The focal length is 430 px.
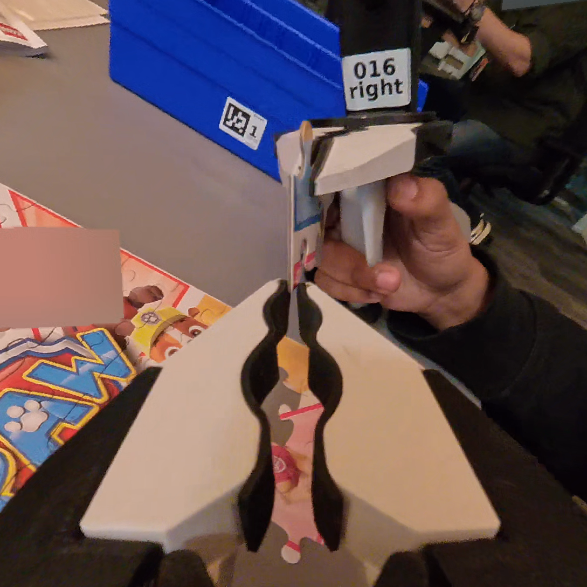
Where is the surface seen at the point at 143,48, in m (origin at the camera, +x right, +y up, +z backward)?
(-0.129, 0.208, -0.400)

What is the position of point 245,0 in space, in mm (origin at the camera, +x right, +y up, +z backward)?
(-55, 332, -537)

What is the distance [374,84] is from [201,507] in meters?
0.265

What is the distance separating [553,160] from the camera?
5.737 feet

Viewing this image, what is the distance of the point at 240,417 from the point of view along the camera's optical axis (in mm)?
82

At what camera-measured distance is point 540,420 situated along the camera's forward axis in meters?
0.329

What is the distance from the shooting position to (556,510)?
0.064m

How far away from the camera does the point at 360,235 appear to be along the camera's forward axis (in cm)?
23.6

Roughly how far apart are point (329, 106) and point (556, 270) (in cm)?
291.6

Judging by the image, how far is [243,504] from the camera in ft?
0.217

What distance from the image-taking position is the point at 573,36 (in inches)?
58.17

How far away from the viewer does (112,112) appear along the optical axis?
1.284 ft

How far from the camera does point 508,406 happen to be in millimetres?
328

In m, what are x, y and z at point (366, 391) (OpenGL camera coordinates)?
(0.015, -0.021, -0.089)
